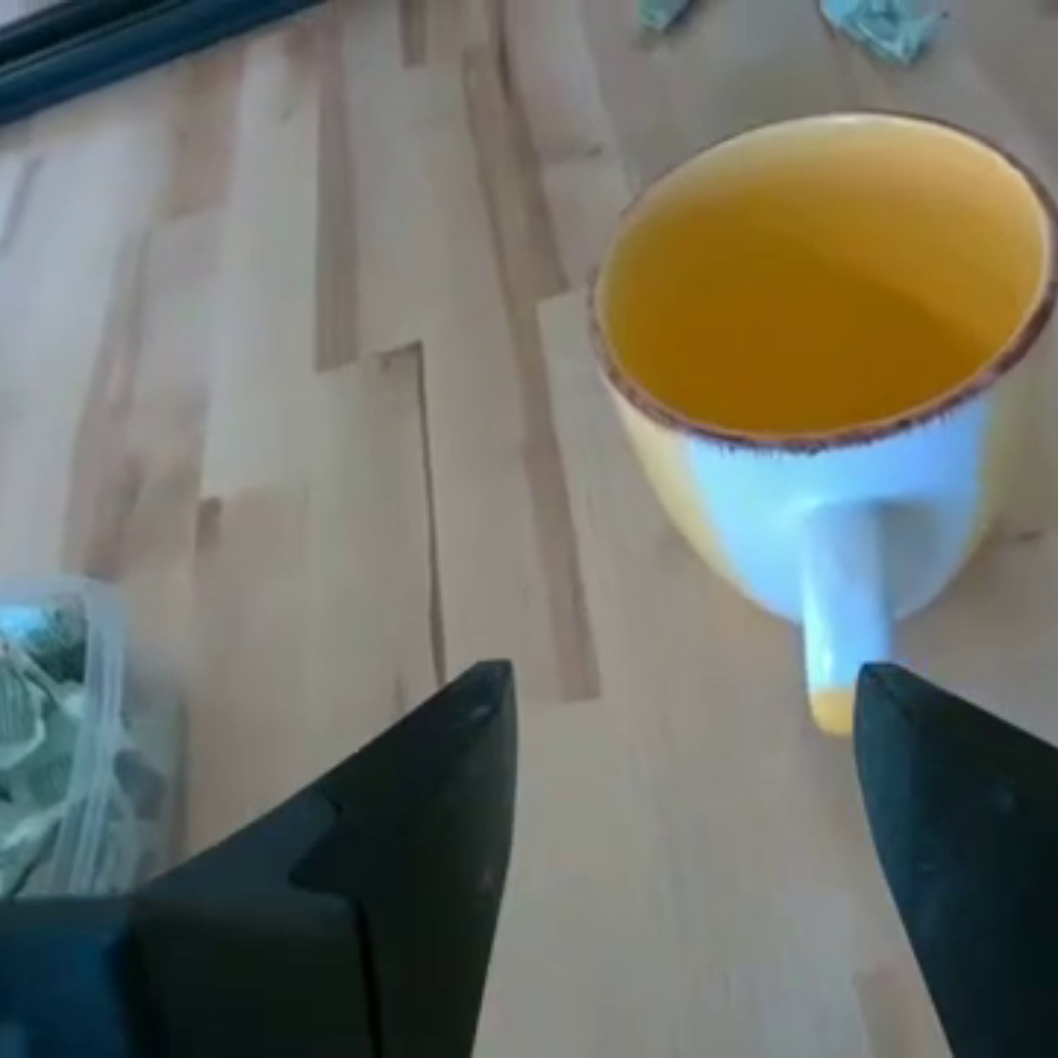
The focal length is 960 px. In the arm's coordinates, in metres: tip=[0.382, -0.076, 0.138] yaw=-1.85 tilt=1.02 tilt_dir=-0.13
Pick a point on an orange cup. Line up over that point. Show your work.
Orange cup: at (833, 324)
Going straight down, the gripper lands at: (789, 970)
Gap right in the picture ~ 0.031 m
Gap up in the picture ~ 0.120 m
Picture right, in the arm's axes = (cos(yaw), sin(yaw)) = (cos(-1.85), sin(-1.85)) = (-0.276, -0.961)
Picture up, in the arm's axes = (-sin(yaw), cos(yaw)) = (0.961, -0.276)
Move = gap right * picture right + gap up * picture up = 0.031 * (-0.276, -0.961) + 0.120 * (0.961, -0.276) = (0.107, -0.063) m
Goal = tip + move = (0.382, -0.076) + (0.107, -0.063) = (0.489, -0.139) m
Length of the move = sqrt(0.107**2 + (-0.063)**2) = 0.124 m
Lined up to begin with (within 0.02 m)? 0.124 >= 0.02, so no
